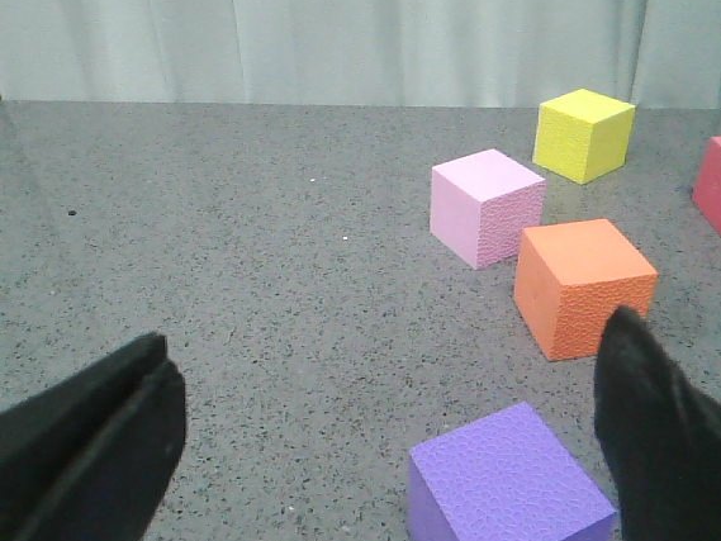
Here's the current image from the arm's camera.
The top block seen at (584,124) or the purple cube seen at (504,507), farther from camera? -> The top block
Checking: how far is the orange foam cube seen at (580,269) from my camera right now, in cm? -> 36.1 cm
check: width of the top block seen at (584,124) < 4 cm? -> No
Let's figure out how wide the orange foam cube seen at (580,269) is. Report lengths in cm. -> 9.2 cm
